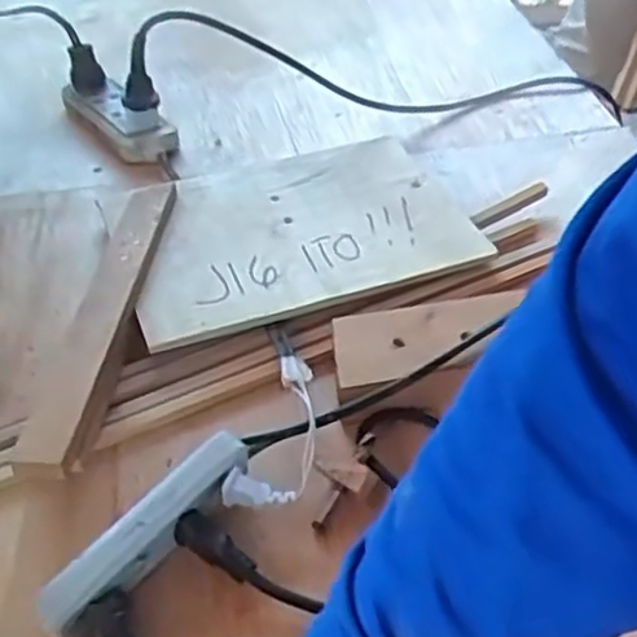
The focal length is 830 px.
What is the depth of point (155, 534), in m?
0.47
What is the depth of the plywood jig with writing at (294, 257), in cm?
68.7
